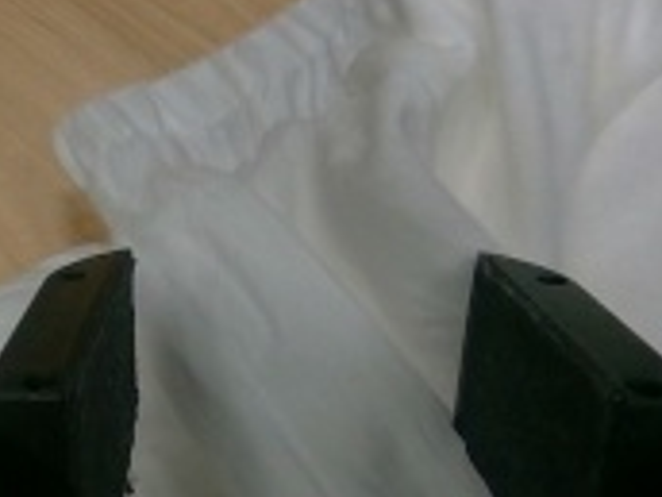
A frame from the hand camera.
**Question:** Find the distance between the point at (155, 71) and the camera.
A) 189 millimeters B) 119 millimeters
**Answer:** A

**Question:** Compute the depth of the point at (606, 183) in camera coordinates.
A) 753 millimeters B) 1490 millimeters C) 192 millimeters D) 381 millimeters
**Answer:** C

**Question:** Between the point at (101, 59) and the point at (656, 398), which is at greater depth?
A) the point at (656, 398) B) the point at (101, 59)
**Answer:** B

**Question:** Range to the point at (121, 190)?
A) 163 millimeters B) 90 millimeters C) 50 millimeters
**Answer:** A

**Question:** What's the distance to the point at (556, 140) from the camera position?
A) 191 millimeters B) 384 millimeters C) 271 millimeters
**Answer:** A

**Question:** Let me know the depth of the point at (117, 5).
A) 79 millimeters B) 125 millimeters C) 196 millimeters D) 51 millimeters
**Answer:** C

